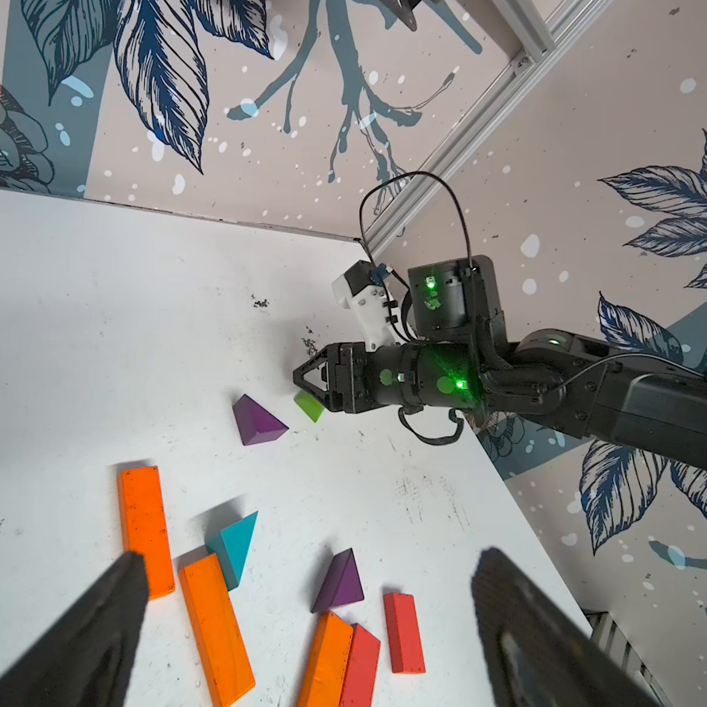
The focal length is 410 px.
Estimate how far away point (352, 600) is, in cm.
36.4
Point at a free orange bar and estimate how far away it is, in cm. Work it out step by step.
Pixel: (204, 584)
Edges: (195, 637), (237, 625)
Span in pixels = sqrt((237 - 195)^2 + (637 - 625)^2) = 44 px
True span ≈ 3.1 cm
Depth = focal length * true span / span in pixels = 410 * 3.1 / 44 = 28.9 cm
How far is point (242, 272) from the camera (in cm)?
56.7
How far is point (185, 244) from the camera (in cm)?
53.1
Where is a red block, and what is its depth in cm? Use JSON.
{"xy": [406, 650], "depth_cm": 38.2}
